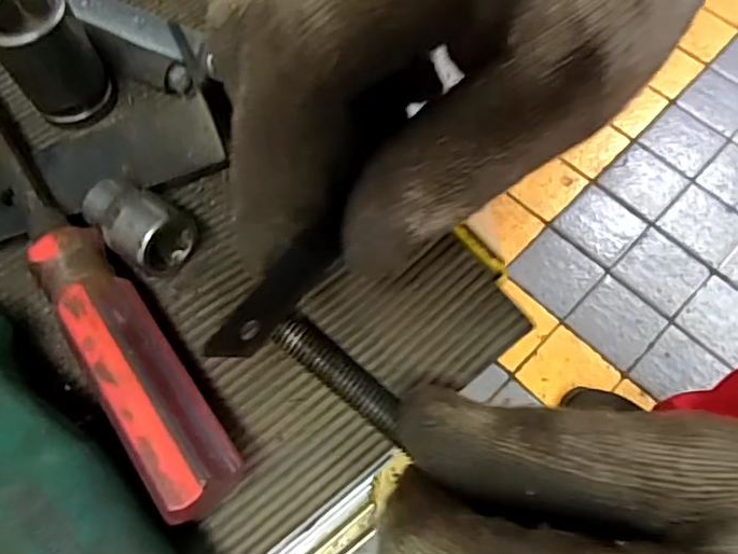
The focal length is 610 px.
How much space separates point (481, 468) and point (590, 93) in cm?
8.9

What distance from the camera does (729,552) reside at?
106 millimetres

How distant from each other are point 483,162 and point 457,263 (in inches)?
1.41

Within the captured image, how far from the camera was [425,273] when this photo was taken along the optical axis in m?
0.17

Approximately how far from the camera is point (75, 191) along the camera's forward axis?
0.597ft

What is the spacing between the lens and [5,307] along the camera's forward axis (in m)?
0.17

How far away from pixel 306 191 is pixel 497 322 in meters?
0.07

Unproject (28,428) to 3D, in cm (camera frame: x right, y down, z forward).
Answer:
(-7.6, 3.4, 13.5)

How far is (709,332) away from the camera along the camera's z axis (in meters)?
1.18

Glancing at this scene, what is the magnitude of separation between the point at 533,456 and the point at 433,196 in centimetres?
6.3

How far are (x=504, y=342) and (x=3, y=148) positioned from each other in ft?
0.51

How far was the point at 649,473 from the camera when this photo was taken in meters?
0.13

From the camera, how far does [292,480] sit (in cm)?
15.7

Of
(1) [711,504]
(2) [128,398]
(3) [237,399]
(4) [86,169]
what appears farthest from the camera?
(4) [86,169]

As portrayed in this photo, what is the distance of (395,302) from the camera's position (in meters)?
0.17

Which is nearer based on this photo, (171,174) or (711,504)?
(711,504)

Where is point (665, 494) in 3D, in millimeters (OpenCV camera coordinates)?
(60, 44, 123)

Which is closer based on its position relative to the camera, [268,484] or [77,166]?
[268,484]

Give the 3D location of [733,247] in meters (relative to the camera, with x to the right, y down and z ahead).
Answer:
(0.749, -0.061, 1.245)

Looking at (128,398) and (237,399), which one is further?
(237,399)

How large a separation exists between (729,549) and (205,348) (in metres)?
0.13

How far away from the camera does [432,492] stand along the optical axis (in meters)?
0.14

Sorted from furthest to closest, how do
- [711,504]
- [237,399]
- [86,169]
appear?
[86,169], [237,399], [711,504]
